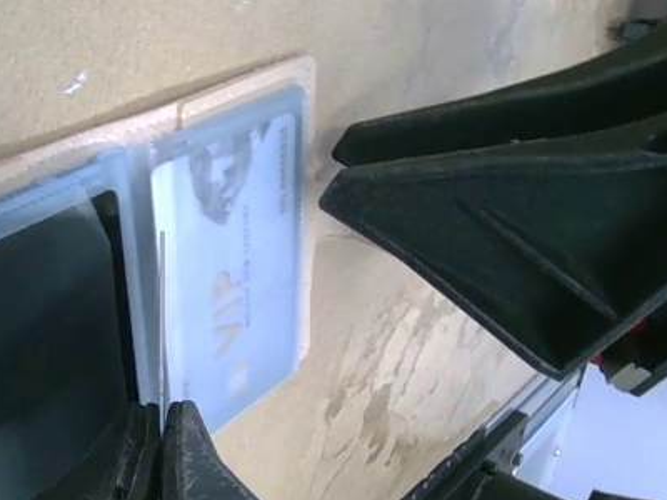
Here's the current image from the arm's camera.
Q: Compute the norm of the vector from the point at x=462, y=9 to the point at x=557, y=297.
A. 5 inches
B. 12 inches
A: A.
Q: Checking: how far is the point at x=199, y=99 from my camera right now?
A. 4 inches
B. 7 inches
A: B.
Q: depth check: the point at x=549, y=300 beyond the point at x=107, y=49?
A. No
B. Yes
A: B.
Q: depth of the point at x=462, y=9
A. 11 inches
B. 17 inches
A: A.
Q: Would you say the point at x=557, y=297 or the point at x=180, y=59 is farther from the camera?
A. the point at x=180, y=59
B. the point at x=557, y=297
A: B.
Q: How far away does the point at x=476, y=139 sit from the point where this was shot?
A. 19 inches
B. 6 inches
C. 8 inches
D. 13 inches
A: C.
